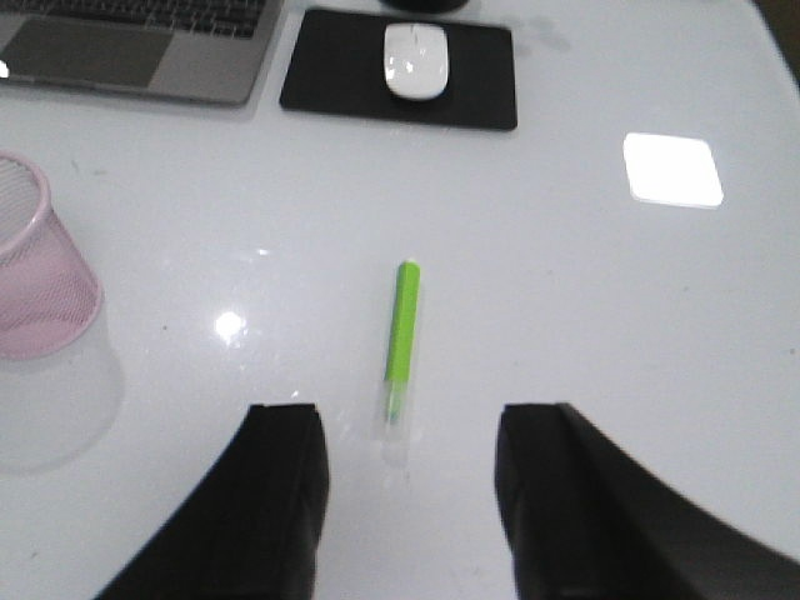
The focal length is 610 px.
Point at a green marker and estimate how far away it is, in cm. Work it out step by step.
Position in the image: (398, 361)
Opposite edges: (392, 424), (409, 261)
Span in pixels = sqrt((409 - 392)**2 + (424 - 261)**2) = 164 px
True span ~ 11.3 cm
Distance = focal length * true span / span in pixels = 610 * 11.3 / 164 = 42.0 cm
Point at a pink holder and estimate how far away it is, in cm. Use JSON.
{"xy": [51, 293], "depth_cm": 35.9}
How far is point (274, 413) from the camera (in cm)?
10.9
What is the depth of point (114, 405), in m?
0.371
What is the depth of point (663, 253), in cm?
46.5
